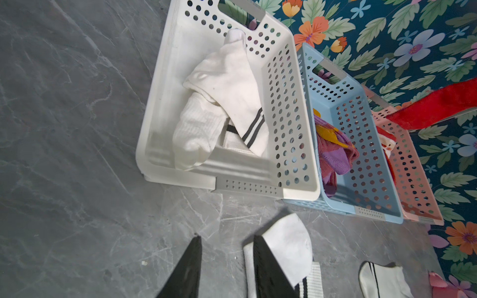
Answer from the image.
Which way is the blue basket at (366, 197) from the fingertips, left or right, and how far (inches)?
right by 10.9 inches
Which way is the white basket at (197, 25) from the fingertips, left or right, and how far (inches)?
left by 2.3 inches
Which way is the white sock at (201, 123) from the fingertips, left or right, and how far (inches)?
left by 1.5 inches
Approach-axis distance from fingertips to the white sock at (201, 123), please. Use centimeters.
14.6 centimeters
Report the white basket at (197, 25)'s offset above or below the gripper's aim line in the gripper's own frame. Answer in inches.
up by 5.5 inches
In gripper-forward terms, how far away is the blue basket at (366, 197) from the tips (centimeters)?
19.8 centimeters
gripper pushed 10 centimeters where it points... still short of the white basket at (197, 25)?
yes
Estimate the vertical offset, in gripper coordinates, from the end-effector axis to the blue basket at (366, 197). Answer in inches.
down by 5.7 inches
